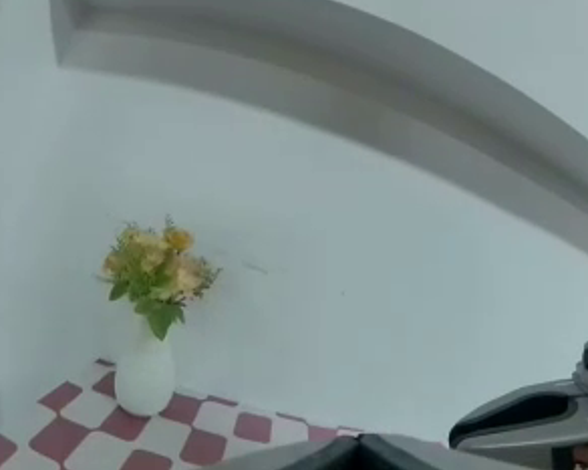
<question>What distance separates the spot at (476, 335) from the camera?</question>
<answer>about 571 mm</answer>
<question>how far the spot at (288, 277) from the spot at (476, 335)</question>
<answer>about 437 mm</answer>
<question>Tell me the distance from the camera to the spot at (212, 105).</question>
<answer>about 599 mm</answer>
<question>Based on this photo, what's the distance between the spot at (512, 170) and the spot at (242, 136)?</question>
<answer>about 577 mm</answer>
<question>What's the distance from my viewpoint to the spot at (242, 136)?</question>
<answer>about 595 mm</answer>
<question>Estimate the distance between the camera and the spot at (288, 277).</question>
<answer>about 587 mm</answer>
